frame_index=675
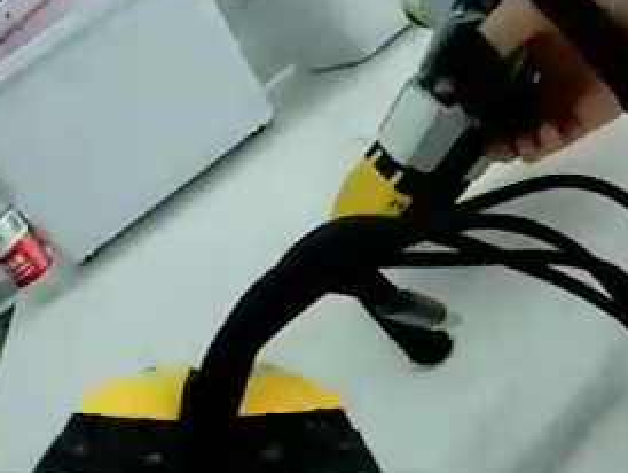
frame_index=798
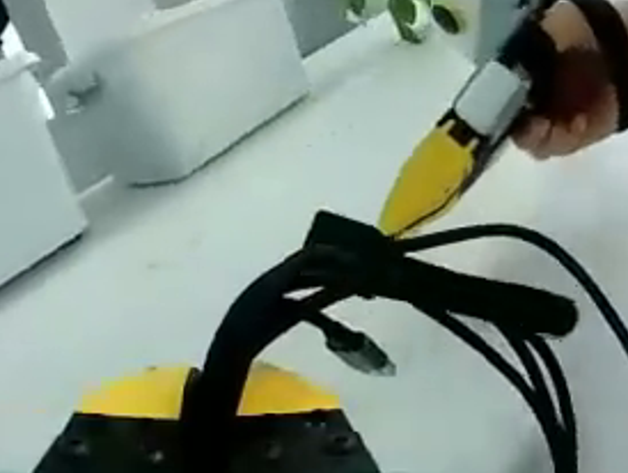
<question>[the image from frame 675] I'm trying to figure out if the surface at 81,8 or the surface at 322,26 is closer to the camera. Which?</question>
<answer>the surface at 81,8</answer>
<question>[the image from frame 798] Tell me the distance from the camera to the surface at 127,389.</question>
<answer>9.2cm</answer>
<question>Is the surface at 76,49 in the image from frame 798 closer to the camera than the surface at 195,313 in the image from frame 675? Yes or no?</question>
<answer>no</answer>
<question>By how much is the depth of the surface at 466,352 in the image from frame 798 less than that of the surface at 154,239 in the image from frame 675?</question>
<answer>30.2cm</answer>
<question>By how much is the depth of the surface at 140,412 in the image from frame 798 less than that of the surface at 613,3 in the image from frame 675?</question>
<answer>6.4cm</answer>
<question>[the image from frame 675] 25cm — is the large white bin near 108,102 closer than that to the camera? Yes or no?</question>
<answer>no</answer>
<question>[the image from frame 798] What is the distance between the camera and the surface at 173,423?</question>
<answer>8.2cm</answer>
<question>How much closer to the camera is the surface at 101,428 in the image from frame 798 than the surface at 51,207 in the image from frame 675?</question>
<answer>46.3cm</answer>
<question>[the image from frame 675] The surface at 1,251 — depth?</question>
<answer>50.1cm</answer>
